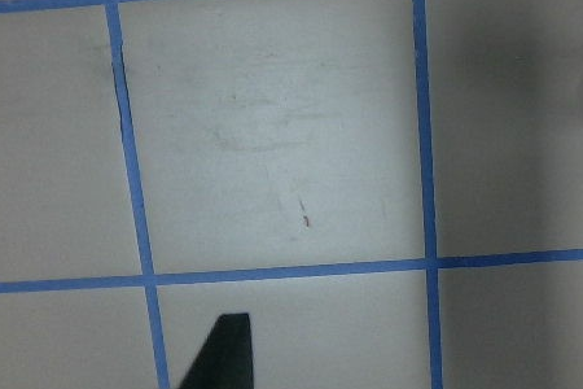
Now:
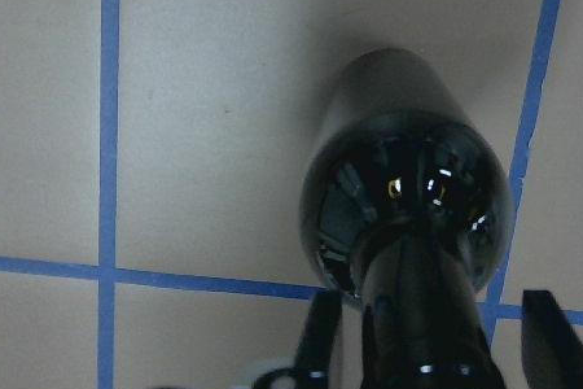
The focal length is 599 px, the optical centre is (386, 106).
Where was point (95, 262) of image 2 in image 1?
[423, 255]
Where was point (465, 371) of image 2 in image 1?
out of view
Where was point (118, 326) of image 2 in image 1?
[442, 302]
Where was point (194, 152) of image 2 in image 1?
[487, 162]
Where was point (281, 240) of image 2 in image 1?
[555, 217]
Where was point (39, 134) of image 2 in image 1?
[378, 168]
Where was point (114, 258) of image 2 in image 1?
[436, 250]
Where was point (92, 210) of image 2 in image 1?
[418, 217]
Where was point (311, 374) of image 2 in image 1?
on the gripper
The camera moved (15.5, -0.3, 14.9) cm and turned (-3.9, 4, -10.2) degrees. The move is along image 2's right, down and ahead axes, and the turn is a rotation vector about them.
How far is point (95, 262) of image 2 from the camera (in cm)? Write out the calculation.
Match in image 1: (423, 255)
Lens distortion: small
With the camera's turn undone = (423, 255) rotated by (3.9, -4, 10.2) degrees = (358, 213)
Shift in x = 358 - 95 = 263 px
Pixels from centre = 358 - 386 = -28 px
Depth = (focal length * move right - pixels from centre * move ahead) / shift = (599 * 15.5 - (-28) * 14.9) / 263 = (9284.5 - (-417.2)) / 263 = 9701.7 / 263 = 36.9 cm
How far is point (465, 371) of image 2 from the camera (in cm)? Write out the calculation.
Match in image 1: out of view, so can't triangulate
Depth by eye ~ 11.5 cm
